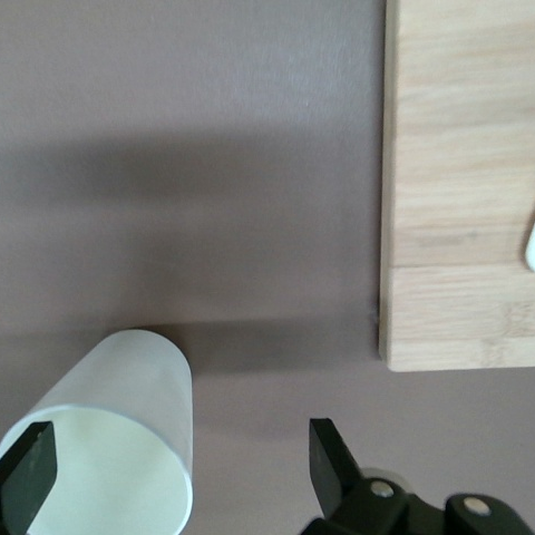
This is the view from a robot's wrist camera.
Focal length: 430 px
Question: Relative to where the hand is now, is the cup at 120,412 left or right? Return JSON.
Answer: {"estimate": "left"}

